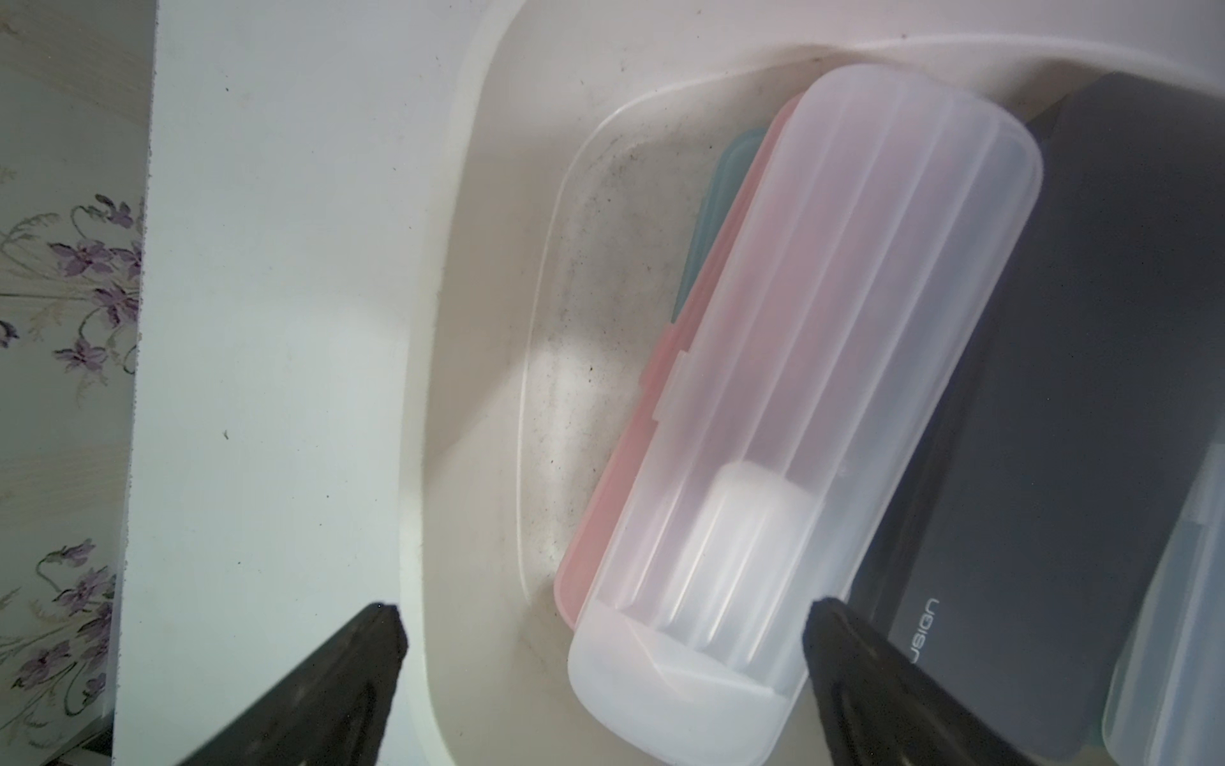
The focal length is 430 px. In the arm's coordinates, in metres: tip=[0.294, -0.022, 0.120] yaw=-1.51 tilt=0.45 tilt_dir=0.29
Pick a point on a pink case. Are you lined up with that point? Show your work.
Pink case: at (598, 547)
Spot straight below the gripper: (624, 532)
Gap right in the picture ≈ -0.010 m
Gap up in the picture ≈ -0.007 m
Picture right, in the arm's axes = (cos(yaw), sin(yaw)) = (cos(-1.51), sin(-1.51)) = (0.061, -0.998)
Picture up, in the arm's axes = (-sin(yaw), cos(yaw)) = (0.998, 0.061)
Move = gap right · picture right + gap up · picture up = -0.010 · (0.061, -0.998) + (-0.007) · (0.998, 0.061) = (-0.008, 0.010) m
New position = tip + move = (0.294, -0.022) + (-0.008, 0.010) = (0.286, -0.012) m
Length of the move = √((-0.008)² + 0.010²) = 0.013 m
Lined up (within 0.02 m)? 0.013 < 0.02, so yes
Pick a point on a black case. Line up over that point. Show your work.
Black case: at (1060, 398)
Spot straight below the gripper: (624, 532)
Gap right in the picture ≈ 0.139 m
Gap up in the picture ≈ 0.043 m
Picture right, in the arm's axes = (cos(yaw), sin(yaw)) = (cos(-1.51), sin(-1.51)) = (0.061, -0.998)
Picture up, in the arm's axes = (-sin(yaw), cos(yaw)) = (0.998, 0.061)
Move = gap right · picture right + gap up · picture up = 0.139 · (0.061, -0.998) + 0.043 · (0.998, 0.061) = (0.051, -0.136) m
New position = tip + move = (0.294, -0.022) + (0.051, -0.136) = (0.345, -0.158) m
Length of the move = √(0.051² + (-0.136)²) = 0.145 m
Lined up before the move (within 0.02 m)? 0.145 ≥ 0.02, so no
